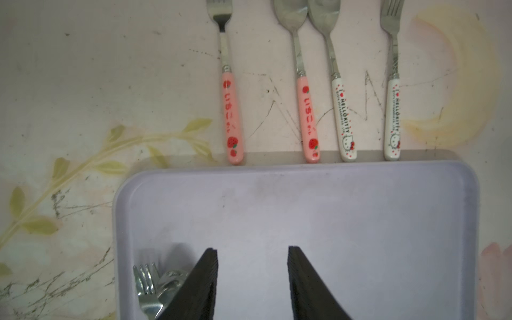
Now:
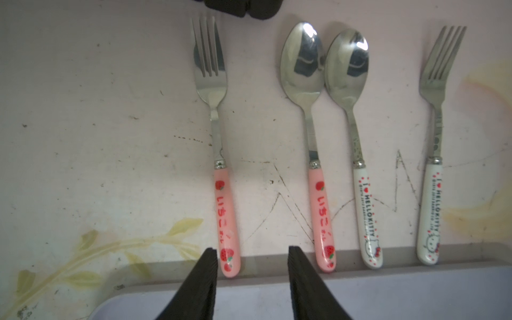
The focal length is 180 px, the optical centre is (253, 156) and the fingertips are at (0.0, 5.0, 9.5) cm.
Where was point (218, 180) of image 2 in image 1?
[225, 80]
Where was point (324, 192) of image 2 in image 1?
[309, 95]
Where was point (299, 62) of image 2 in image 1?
out of view
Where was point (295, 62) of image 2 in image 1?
out of view
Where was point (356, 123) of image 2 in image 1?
[333, 47]
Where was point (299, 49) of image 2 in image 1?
out of view
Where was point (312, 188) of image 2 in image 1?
[299, 93]
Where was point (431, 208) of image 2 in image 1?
[392, 113]
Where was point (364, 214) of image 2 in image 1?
[341, 115]
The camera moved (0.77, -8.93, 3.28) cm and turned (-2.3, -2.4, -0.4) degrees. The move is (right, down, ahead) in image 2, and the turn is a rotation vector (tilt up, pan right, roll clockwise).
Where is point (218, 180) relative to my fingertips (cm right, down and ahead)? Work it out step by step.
Match in image 1: (225, 80)
Lens distortion: small
Without the rotation = (225, 80) rotated by (2.3, 2.4, 0.4) degrees = (233, 72)
Disparity in y = 72 - 180 = -108 px
Pixels from centre = 72 - 156 = -84 px
Depth = (focal length · move down - pixels from centre · move ahead) / disparity = (180 · (-8.93) - (-84) · 3.28) / (-108) = (-1607.4 - (-275.52)) / (-108) = -1331.88 / (-108) = 12.3 cm
Right of the camera = (x - centre x) · depth / focal length = (218 - 253) · 12.3 / 180 = -2.4 cm
Down from the camera = (y - centre y) · depth / focal length = (180 - 156) · 12.3 / 180 = 1.6 cm
Offset = (right, down, depth) - fingertips = (-2.4, 1.6, 12.3) - (0.0, 5.0, 9.5) = (-2.4, -3.4, 2.8) cm
Between the fingers? no
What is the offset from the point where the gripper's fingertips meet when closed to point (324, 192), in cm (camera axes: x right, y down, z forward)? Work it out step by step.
Match in image 1: (309, 95)
Lens distortion: small
Without the rotation = (309, 95) rotated by (2.3, 2.4, 0.4) degrees = (319, 86)
Disparity in y = 86 - 192 = -106 px
Pixels from centre = 86 - 156 = -70 px
Depth = (focal length · move down - pixels from centre · move ahead) / disparity = (180 · (-8.93) - (-70) · 3.28) / (-106) = (-1607.4 - (-229.6)) / (-106) = -1377.8 / (-106) = 13.0 cm
Right of the camera ≈ 5.1 cm
Down from the camera ≈ 2.4 cm
Offset = (right, down, depth) - fingertips = (5.1, 2.4, 13.0) - (0.0, 5.0, 9.5) = (5.1, -2.6, 3.5) cm
Between the fingers? no
